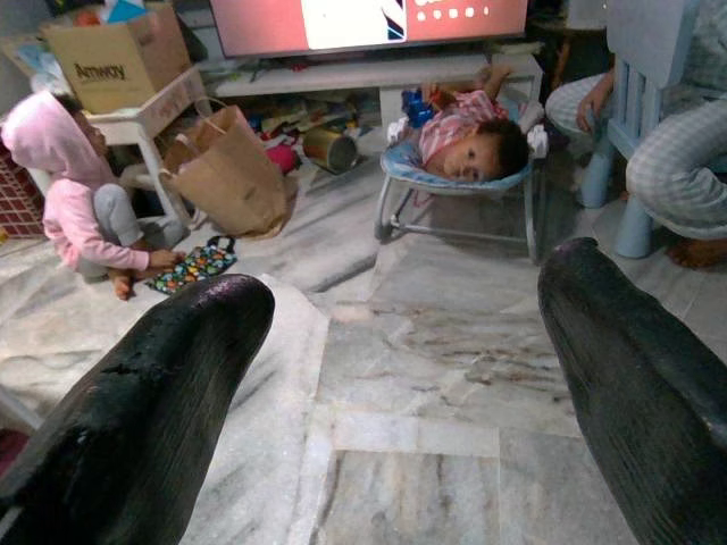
[request] What distance is the surface at column 542, row 391 from the camera at?
[A] 0.9 metres [B] 1.8 metres [C] 0.5 metres
[reply] [A]
[request] Would the surface at column 175, row 179 be more than 0.9 metres from the camera in this shot?
[A] Yes [B] No
[reply] [A]
[request] Tell me how far into the scene the surface at column 49, row 67 sits, measured from the camera.
[A] 3.0 metres [B] 1.4 metres
[reply] [B]
[request] What's the distance to the surface at column 335, row 260 from the camera position?
[A] 0.1 metres [B] 0.3 metres [C] 1.3 metres [D] 0.6 metres
[reply] [C]
[request] Estimate the camera's range to the surface at column 311, row 259.
[A] 0.2 metres [B] 0.7 metres [C] 1.3 metres [D] 0.4 metres
[reply] [C]
[request] Estimate the true distance between the surface at column 542, row 391 and the surface at column 311, row 259.
[A] 0.5 metres [B] 0.7 metres
[reply] [B]
[request] Guess how far the surface at column 404, row 259 is from the lens.
[A] 1.3 metres [B] 0.8 metres
[reply] [A]
